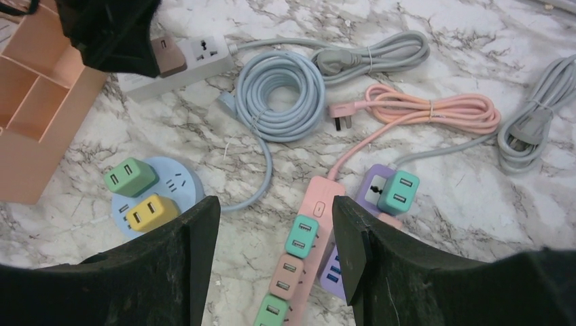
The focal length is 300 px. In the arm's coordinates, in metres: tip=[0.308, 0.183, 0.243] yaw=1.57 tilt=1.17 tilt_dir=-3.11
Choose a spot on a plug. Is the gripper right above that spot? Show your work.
Plug: at (132, 176)
Going straight down, the gripper lands at: (292, 226)
Gap right in the image ~ -0.174 m
Gap up in the image ~ 0.054 m
Image right, in the arm's axes = (cos(yaw), sin(yaw)) = (cos(1.57), sin(1.57)) = (0.001, 1.000)
Image up, in the arm's axes = (-sin(yaw), cos(yaw)) = (-1.000, 0.001)
Move = gap right * image right + gap up * image up = -0.174 * (0.001, 1.000) + 0.054 * (-1.000, 0.001) = (-0.054, -0.174) m
Target = tip + move = (0.308, 0.183) + (-0.054, -0.174) = (0.254, 0.009) m
Length of the move = sqrt((-0.054)**2 + (-0.174)**2) = 0.182 m
Lined up (within 0.02 m)? 0.182 >= 0.02, so no
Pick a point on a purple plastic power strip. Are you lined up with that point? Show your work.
Purple plastic power strip: at (380, 172)
Going straight down, the gripper lands at: (292, 226)
Gap right in the image ~ 0.103 m
Gap up in the image ~ 0.064 m
Image right, in the arm's axes = (cos(yaw), sin(yaw)) = (cos(1.57), sin(1.57)) = (0.001, 1.000)
Image up, in the arm's axes = (-sin(yaw), cos(yaw)) = (-1.000, 0.001)
Move = gap right * image right + gap up * image up = 0.103 * (0.001, 1.000) + 0.064 * (-1.000, 0.001) = (-0.064, 0.103) m
Target = tip + move = (0.308, 0.183) + (-0.064, 0.103) = (0.244, 0.286) m
Length of the move = sqrt((-0.064)**2 + 0.103**2) = 0.121 m
Lined up (within 0.02 m)? 0.121 >= 0.02, so no
